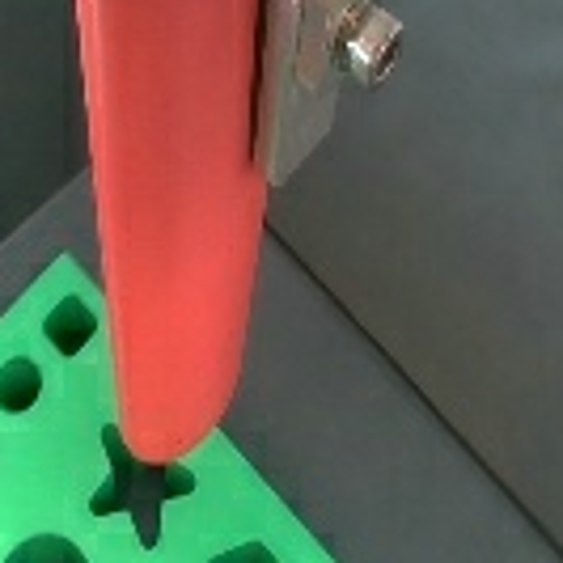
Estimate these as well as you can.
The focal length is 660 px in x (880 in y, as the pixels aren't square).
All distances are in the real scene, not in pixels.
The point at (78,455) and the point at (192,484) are 0.063 m apart.
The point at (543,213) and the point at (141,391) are 0.303 m apart.
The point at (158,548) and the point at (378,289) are 0.199 m apart.
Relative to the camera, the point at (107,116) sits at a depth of 0.124 m.
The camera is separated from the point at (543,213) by 0.414 m.
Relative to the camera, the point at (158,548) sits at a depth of 0.343 m.
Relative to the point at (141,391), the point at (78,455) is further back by 0.168 m.
